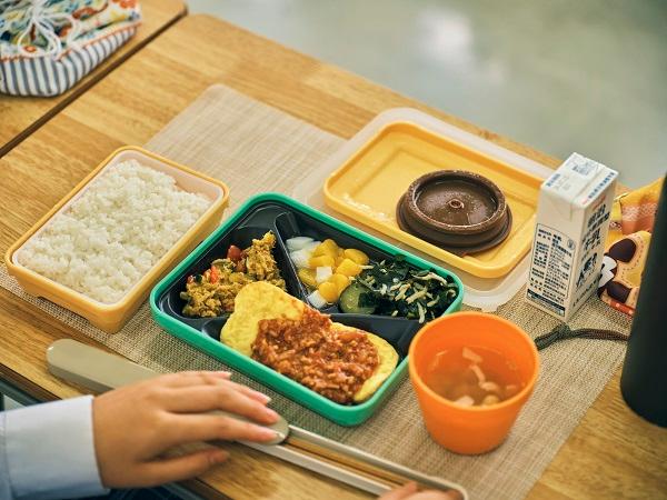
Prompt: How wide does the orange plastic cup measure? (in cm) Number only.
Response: 8.4

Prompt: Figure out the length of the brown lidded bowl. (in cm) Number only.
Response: 8.9

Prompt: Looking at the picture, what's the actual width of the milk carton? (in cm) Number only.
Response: 4.9

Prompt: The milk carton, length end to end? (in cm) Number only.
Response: 11.3

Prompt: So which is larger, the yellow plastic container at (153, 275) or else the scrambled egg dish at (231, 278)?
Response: yellow plastic container

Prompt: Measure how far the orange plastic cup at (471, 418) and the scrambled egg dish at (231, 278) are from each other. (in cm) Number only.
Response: 22.9

